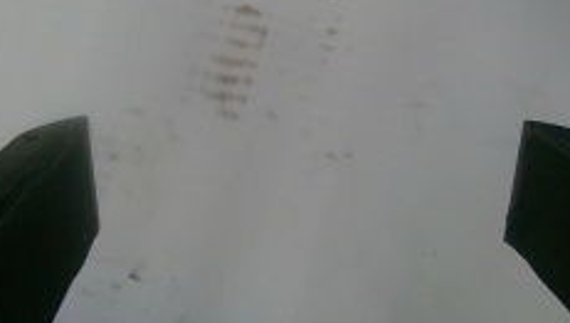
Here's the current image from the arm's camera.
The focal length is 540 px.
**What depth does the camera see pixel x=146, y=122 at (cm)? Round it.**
About 34 centimetres.

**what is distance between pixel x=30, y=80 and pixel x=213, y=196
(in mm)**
145 millimetres or so.

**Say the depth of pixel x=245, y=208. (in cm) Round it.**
Maybe 34 centimetres.

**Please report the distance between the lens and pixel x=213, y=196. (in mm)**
The depth is 338 millimetres.

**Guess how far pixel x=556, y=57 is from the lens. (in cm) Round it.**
Around 33 centimetres.

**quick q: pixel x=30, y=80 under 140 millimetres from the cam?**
no

